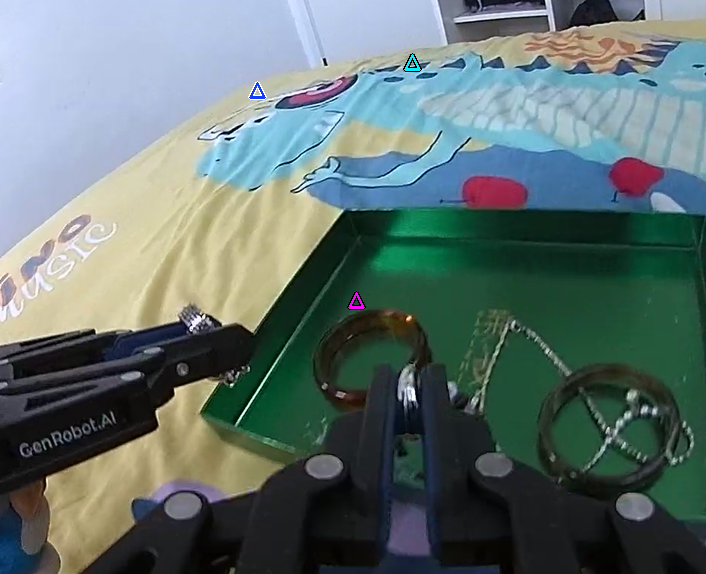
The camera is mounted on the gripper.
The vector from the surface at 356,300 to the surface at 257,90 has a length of 1.054 meters.
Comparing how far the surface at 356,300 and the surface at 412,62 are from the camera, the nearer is the surface at 356,300.
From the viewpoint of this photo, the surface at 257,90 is 1.202 meters away.
